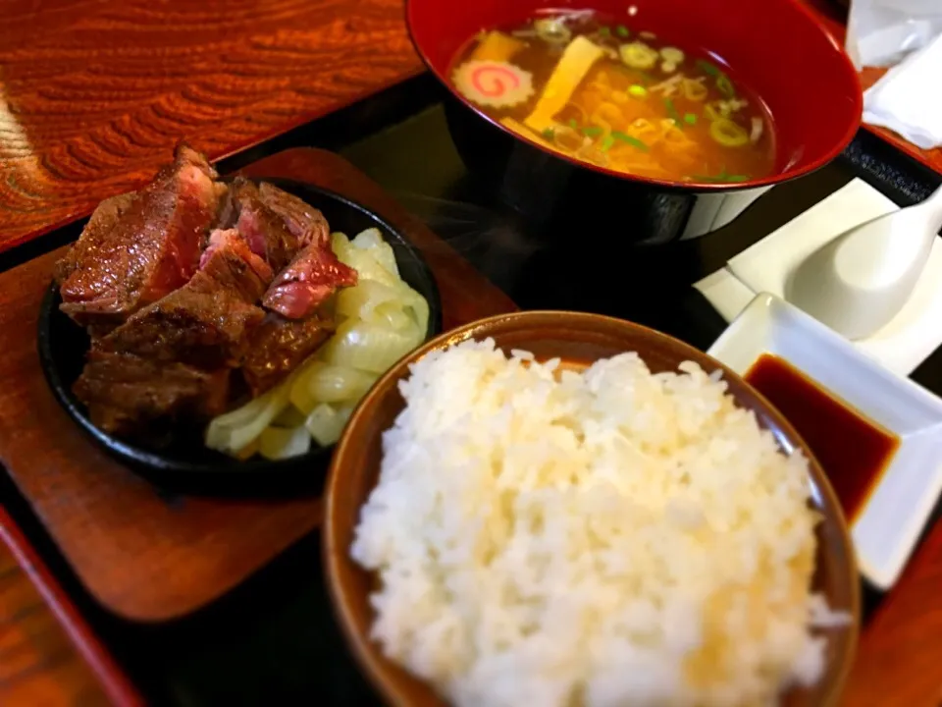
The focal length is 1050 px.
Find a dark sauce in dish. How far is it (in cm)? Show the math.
Position in the image: (827, 430)
Opposite edges: (760, 357), (874, 485)
Size in pixels = √((874 − 760)² + (485 − 357)²) = 171 px
Real size ≈ 5.0 cm
Depth = focal length × real size / size in pixels = 1050 × 5.0 / 171 = 30.7 cm
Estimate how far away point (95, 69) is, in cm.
39.5
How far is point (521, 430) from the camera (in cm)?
26.2
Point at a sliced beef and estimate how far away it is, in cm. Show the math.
Position in the image: (142, 244)
Opposite edges: (72, 316), (213, 171)
Size in pixels = √((213 − 72)² + (316 − 171)²) = 202 px
Real size ≈ 5.7 cm
Depth = focal length × real size / size in pixels = 1050 × 5.7 / 202 = 29.6 cm
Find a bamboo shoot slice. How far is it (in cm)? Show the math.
Position in the image: (563, 81)
Opposite edges: (533, 130), (591, 41)
Size in pixels = √((591 − 533)² + (130 − 41)²) = 106 px
Real size ≈ 3.9 cm
Depth = focal length × real size / size in pixels = 1050 × 3.9 / 106 = 38.6 cm
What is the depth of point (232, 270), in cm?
29.2
